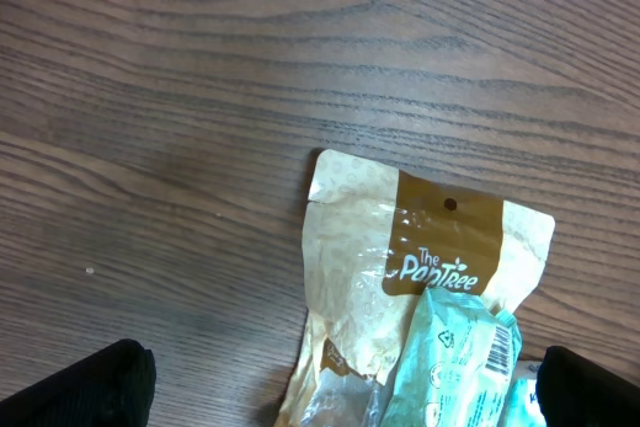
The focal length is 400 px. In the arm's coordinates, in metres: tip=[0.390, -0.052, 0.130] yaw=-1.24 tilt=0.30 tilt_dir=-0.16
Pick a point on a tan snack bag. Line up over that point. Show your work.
Tan snack bag: pixel (405, 234)
Where the gripper would land: (309, 250)
Gap right in the image ≈ 0.047 m
Gap up in the image ≈ 0.008 m
Image right, in the arm's axes = (cos(yaw), sin(yaw)) = (cos(-1.24), sin(-1.24)) = (0.325, -0.946)
Image up, in the arm's axes = (-sin(yaw), cos(yaw)) = (0.946, 0.325)
Move = gap right × image right + gap up × image up = 0.047 × (0.325, -0.946) + 0.008 × (0.946, 0.325) = (0.023, -0.042) m
Goal = tip + move = (0.390, -0.052) + (0.023, -0.042) = (0.413, -0.094) m
Length of the move = √(0.023² + (-0.042)²) = 0.048 m
Lined up already (within 0.02 m)? 0.048 ≥ 0.02, so no
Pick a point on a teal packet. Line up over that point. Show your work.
Teal packet: pixel (459, 356)
Where the gripper would land: (309, 250)
Gap right in the image ≈ 0.073 m
Gap up in the image ≈ -0.052 m
Image right, in the arm's axes = (cos(yaw), sin(yaw)) = (cos(-1.24), sin(-1.24)) = (0.325, -0.946)
Image up, in the arm's axes = (-sin(yaw), cos(yaw)) = (0.946, 0.325)
Move = gap right × image right + gap up × image up = 0.073 × (0.325, -0.946) + (-0.052) × (0.946, 0.325) = (-0.025, -0.086) m
Goal = tip + move = (0.390, -0.052) + (-0.025, -0.086) = (0.365, -0.138) m
Length of the move = √((-0.025)² + (-0.086)²) = 0.090 m
Lined up already (within 0.02 m)? 0.090 ≥ 0.02, so no
